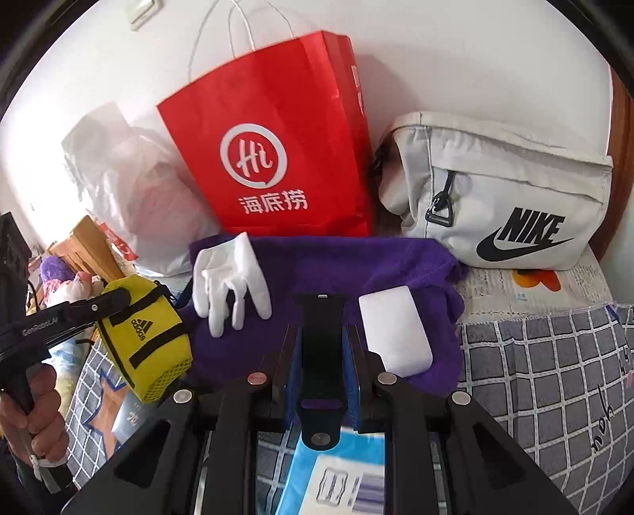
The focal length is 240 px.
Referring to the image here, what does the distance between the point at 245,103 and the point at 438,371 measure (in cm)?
30.9

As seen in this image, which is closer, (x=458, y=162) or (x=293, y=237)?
(x=458, y=162)

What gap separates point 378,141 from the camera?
0.30 meters

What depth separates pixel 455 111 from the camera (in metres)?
0.25

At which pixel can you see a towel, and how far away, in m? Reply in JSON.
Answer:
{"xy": [341, 262], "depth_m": 0.305}

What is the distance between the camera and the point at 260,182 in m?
0.28

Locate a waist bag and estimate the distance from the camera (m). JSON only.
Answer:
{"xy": [503, 190], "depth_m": 0.191}

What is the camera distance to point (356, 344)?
10.0cm

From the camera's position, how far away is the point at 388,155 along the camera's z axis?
287 millimetres

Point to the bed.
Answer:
(555,376)

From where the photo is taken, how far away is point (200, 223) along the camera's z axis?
357 millimetres

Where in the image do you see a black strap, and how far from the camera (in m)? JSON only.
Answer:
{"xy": [320, 349], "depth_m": 0.113}

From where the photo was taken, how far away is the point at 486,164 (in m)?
0.19

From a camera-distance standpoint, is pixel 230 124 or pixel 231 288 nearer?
pixel 230 124

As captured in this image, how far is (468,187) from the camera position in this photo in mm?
211

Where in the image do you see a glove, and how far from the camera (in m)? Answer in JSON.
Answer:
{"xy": [230, 285], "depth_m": 0.279}

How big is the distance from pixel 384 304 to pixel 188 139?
29.9cm

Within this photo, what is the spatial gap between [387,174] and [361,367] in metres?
0.26

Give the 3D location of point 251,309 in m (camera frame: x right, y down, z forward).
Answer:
(-0.088, 0.050, 0.291)

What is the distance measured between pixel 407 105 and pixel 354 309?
11.11 inches

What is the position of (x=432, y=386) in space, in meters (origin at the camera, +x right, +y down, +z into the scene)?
(0.087, 0.093, 0.164)

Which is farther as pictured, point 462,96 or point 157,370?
point 462,96

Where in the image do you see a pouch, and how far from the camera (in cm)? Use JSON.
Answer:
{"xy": [143, 337], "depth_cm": 14.9}
